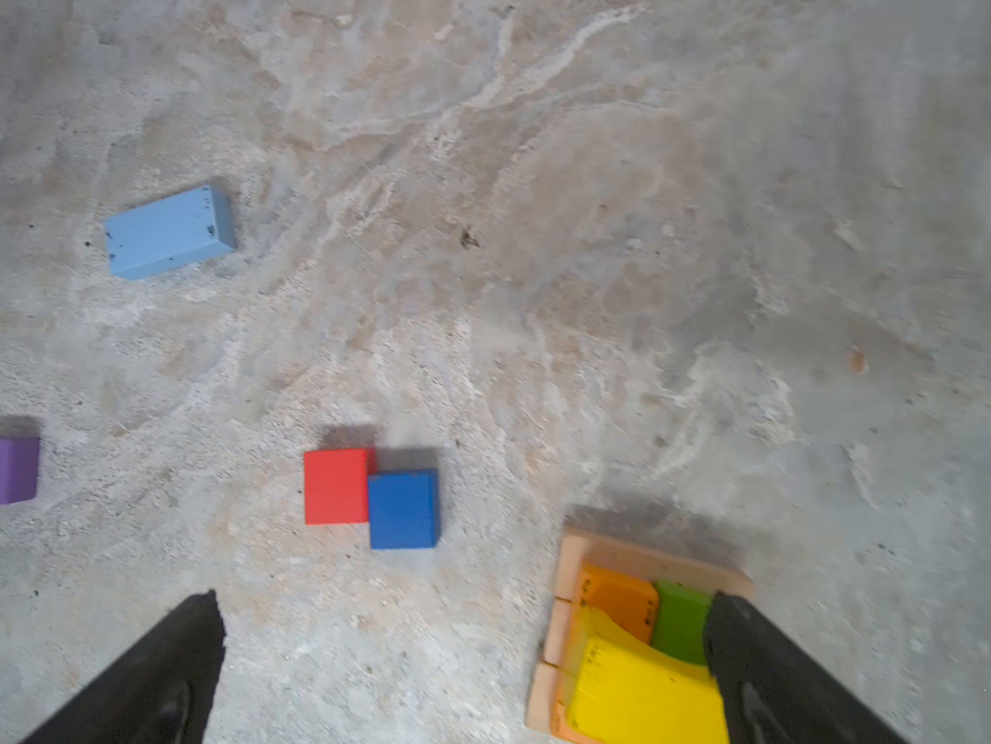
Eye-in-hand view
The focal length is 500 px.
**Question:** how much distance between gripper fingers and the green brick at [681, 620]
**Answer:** 13.3 centimeters

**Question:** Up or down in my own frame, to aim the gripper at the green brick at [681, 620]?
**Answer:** down

